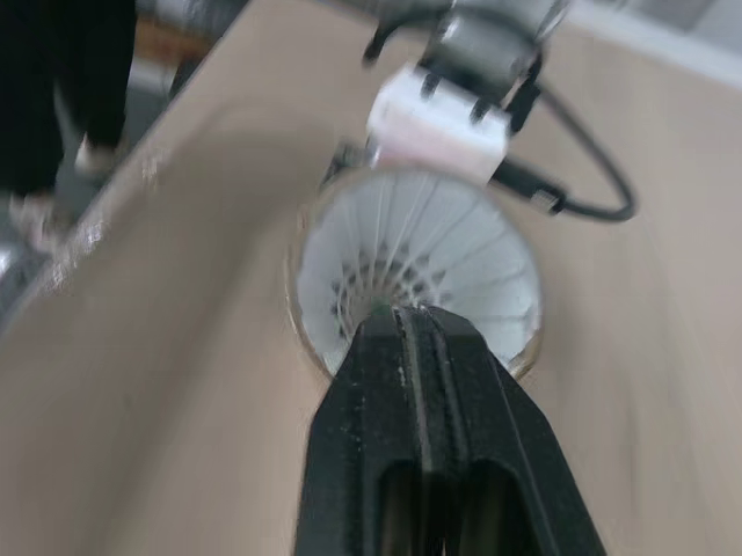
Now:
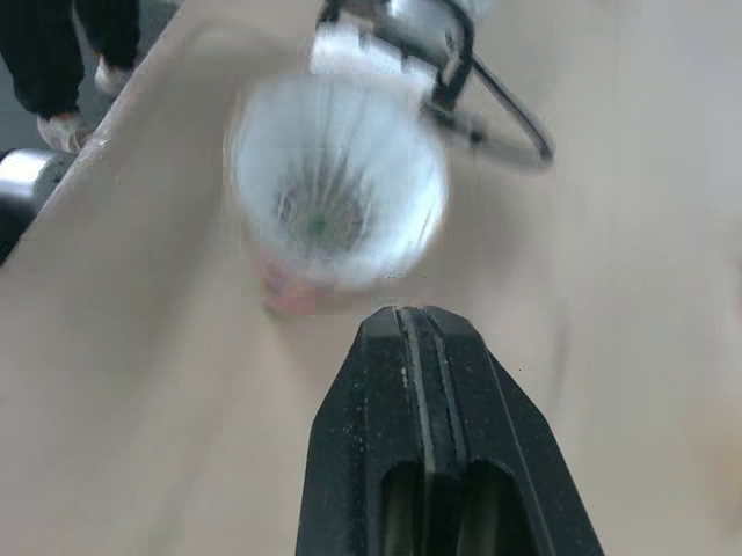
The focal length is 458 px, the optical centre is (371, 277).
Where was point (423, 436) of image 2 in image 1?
on the gripper
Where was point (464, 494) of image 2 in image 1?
on the gripper
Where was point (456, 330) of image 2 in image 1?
on the gripper
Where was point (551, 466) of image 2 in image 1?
on the gripper
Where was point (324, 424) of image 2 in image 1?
on the gripper
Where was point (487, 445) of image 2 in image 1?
on the gripper
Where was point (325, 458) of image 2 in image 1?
on the gripper
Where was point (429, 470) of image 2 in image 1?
on the gripper
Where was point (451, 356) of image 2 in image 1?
on the gripper
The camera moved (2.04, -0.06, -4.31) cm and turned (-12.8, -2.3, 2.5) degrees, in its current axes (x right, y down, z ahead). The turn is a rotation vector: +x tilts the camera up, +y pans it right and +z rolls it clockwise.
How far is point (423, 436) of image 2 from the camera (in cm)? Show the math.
Same point in image 1: it moves with the camera, so can't triangulate
Depth by eye: about 5.8 cm
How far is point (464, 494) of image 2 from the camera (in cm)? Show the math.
Same point in image 1: it moves with the camera, so can't triangulate
Depth by eye: about 5.8 cm
